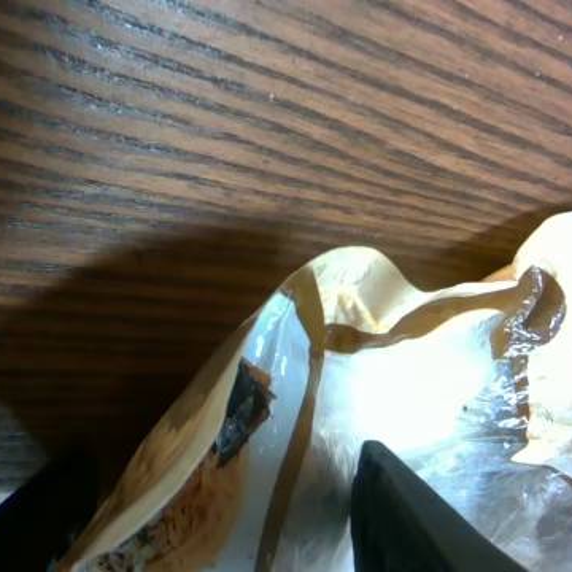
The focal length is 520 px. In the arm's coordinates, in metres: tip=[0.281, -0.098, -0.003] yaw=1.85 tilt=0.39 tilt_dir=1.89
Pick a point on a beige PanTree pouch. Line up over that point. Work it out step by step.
Beige PanTree pouch: pixel (517, 378)
Where the gripper would land: (207, 470)
Gap right in the image ≈ 0.075 m
Gap up in the image ≈ 0.003 m
Image right, in the arm's axes = (cos(yaw), sin(yaw)) = (cos(1.85), sin(1.85)) = (-0.276, 0.961)
Image up, in the arm's axes = (-sin(yaw), cos(yaw)) = (-0.961, -0.276)
Move = gap right · image right + gap up · image up = 0.075 · (-0.276, 0.961) + 0.003 · (-0.961, -0.276) = (-0.024, 0.071) m
New position = tip + move = (0.281, -0.098) + (-0.024, 0.071) = (0.257, -0.027) m
Length of the move = √((-0.024)² + 0.071²) = 0.075 m
Lined up to begin with (within 0.02 m)? 0.075 ≥ 0.02, so no
